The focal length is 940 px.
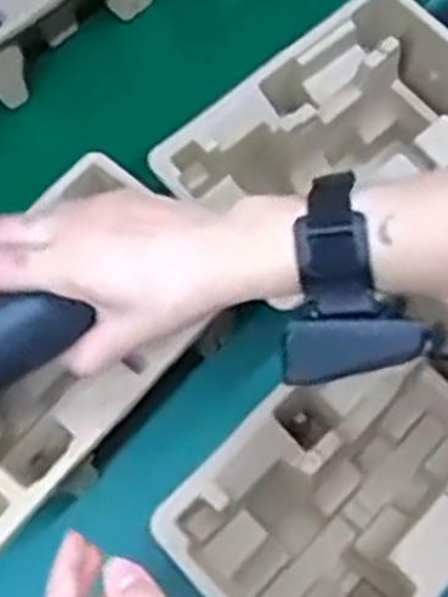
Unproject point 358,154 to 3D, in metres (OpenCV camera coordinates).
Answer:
(0.105, -0.112, 0.719)

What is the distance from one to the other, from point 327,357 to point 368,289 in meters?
0.039

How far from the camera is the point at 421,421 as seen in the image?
2.149 ft

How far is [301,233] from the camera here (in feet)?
1.475

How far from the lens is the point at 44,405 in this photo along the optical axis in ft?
2.171

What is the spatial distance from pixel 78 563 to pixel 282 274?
15.9 cm

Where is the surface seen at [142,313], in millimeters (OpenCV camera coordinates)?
(-40, 7, 472)

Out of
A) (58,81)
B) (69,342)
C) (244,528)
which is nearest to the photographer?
(69,342)

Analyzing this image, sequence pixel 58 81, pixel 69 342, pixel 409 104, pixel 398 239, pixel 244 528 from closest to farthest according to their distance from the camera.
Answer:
pixel 398 239 → pixel 69 342 → pixel 244 528 → pixel 409 104 → pixel 58 81

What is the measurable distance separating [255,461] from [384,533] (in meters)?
0.112

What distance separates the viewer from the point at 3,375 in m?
0.497

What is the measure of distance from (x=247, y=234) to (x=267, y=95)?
0.217 metres

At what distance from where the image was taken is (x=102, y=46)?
2.614ft

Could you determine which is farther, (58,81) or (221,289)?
(58,81)

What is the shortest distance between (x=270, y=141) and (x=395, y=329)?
244 millimetres

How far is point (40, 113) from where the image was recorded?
2.582ft

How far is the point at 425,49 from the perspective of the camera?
2.223 ft

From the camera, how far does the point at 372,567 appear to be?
620 mm

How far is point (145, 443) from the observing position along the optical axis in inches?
26.53

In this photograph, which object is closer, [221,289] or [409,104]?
[221,289]

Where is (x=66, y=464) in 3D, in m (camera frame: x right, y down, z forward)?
(-0.091, 0.094, 0.566)

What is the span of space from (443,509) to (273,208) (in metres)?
0.211

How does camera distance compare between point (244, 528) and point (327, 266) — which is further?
point (244, 528)
